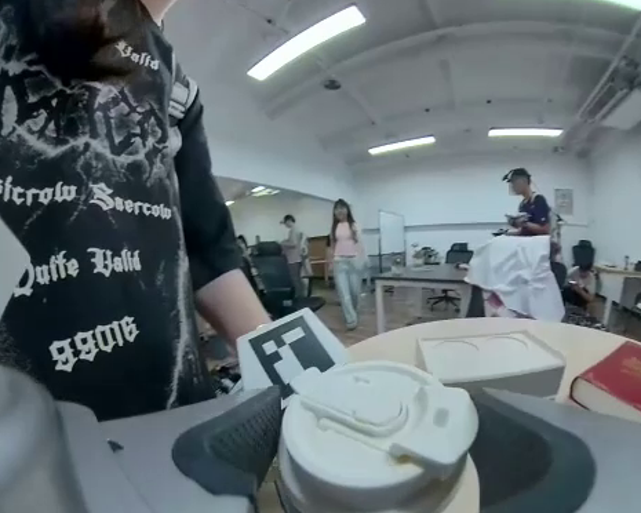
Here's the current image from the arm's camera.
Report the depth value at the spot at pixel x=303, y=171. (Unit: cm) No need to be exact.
449 centimetres
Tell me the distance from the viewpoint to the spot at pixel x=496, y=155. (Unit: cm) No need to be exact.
342 centimetres
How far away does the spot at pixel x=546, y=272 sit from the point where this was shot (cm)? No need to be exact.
64 centimetres
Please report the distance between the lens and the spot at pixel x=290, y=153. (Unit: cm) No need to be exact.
419 centimetres
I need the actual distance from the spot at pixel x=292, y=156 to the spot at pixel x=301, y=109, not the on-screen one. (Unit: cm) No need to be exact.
93 centimetres
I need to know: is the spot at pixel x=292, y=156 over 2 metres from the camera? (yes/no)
Yes
